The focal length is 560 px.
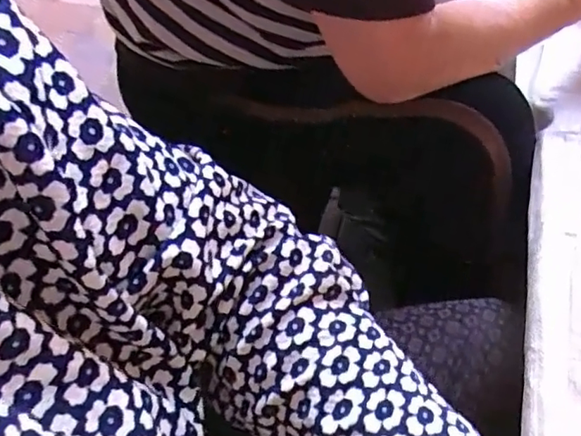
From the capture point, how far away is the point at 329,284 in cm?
32.5

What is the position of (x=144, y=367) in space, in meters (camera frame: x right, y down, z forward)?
(-0.068, 0.073, 0.309)

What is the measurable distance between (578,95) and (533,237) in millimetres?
222

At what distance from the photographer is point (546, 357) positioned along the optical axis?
0.37 meters

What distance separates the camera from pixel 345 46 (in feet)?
1.63

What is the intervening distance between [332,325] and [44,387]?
13.4 centimetres

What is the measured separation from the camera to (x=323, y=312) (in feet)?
1.06

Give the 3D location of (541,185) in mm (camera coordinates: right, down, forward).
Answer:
(225, -28, 467)

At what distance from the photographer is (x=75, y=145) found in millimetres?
265

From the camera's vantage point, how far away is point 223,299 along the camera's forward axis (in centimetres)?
32.2

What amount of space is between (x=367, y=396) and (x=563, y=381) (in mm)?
152

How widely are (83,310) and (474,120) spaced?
0.34 metres

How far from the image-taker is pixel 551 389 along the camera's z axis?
35.2cm

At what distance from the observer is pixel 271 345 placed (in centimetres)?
31.5

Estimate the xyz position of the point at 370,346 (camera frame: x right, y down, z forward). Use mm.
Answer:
(46, 71, 315)

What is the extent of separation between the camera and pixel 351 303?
1.087 feet

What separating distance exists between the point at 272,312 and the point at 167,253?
0.214ft

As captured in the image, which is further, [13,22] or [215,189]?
[215,189]

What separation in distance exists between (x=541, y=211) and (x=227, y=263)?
0.28 m
